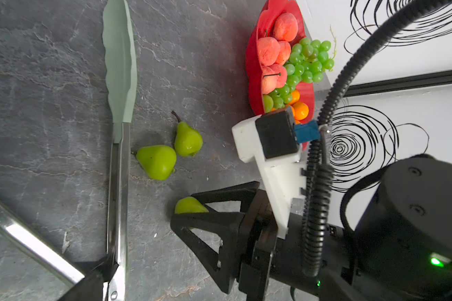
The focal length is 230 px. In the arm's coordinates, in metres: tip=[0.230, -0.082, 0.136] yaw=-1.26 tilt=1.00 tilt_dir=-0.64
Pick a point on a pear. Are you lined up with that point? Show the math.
Pear: pixel (156, 157)
Where the gripper would land if it went straight down: (77, 224)
Gap right in the picture ≈ 0.053 m
Gap up in the picture ≈ 0.047 m
Picture right, in the arm's axes = (cos(yaw), sin(yaw)) = (cos(-1.26), sin(-1.26)) = (0.306, -0.952)
Picture up, in the arm's axes = (-sin(yaw), cos(yaw)) = (0.952, 0.306)
Move = gap right × picture right + gap up × picture up = 0.053 × (0.306, -0.952) + 0.047 × (0.952, 0.306) = (0.061, -0.036) m
Target = tip + move = (0.230, -0.082) + (0.061, -0.036) = (0.291, -0.118) m
Distance to move = √(0.061² + (-0.036)²) = 0.071 m
Lined up (within 0.02 m)? 0.071 ≥ 0.02, so no
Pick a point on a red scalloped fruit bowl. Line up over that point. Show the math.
Red scalloped fruit bowl: pixel (278, 6)
Where the gripper would land if it went straight down: (77, 224)
Gap right in the picture ≈ 0.280 m
Gap up in the picture ≈ 0.277 m
Picture right, in the arm's axes = (cos(yaw), sin(yaw)) = (cos(-1.26), sin(-1.26)) = (0.306, -0.952)
Picture up, in the arm's axes = (-sin(yaw), cos(yaw)) = (0.952, 0.306)
Move = gap right × picture right + gap up × picture up = 0.280 × (0.306, -0.952) + 0.277 × (0.952, 0.306) = (0.349, -0.182) m
Target = tip + move = (0.230, -0.082) + (0.349, -0.182) = (0.579, -0.264) m
Distance to move = √(0.349² + (-0.182)²) = 0.394 m
Lined up already (within 0.02 m)? 0.394 ≥ 0.02, so no
